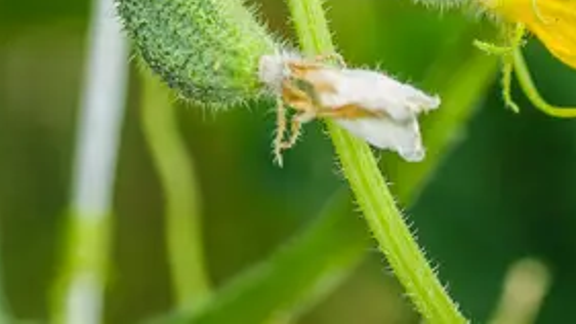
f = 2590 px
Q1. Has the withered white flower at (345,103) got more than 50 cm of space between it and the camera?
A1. No

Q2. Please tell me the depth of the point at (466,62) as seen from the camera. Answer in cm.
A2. 44.0 cm

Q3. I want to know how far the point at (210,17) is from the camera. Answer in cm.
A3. 34.0 cm

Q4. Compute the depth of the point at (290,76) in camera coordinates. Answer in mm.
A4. 340 mm

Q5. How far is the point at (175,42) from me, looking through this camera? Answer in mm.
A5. 339 mm

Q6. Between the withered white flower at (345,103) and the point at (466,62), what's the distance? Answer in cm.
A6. 10.9 cm

